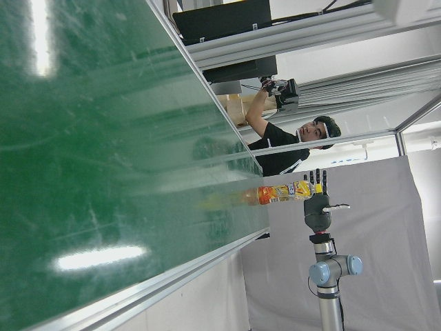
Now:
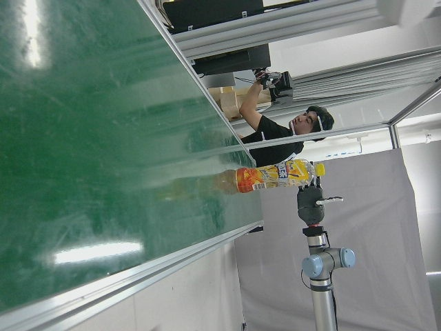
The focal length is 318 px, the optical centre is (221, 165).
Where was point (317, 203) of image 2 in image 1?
[324, 210]
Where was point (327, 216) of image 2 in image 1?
[334, 223]
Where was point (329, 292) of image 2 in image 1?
[336, 299]
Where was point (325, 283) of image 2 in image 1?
[332, 291]
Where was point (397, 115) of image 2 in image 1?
[404, 122]
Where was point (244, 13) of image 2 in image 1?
[255, 25]
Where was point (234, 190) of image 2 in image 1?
[241, 197]
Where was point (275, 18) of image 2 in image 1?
[284, 31]
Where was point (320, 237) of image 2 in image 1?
[326, 244]
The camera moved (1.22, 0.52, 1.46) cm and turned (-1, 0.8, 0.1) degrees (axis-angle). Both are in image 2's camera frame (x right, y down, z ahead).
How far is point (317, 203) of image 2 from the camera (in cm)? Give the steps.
Match in image 1: (324, 210)
Lens distortion: small
Corrected for the turn = (324, 210) rotated by (1, -0.8, -0.1) degrees = (319, 204)
Parallax in x = 319 - 317 = 2 px, too small to triangulate
Estimated depth ≈ 134.8 cm
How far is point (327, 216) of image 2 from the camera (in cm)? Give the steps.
Match in image 1: (334, 223)
Lens distortion: small
Corrected for the turn = (334, 223) rotated by (1, -0.8, -0.1) degrees = (329, 217)
Parallax in x = 329 - 327 = 2 px, too small to triangulate
Estimated depth ≈ 165.3 cm
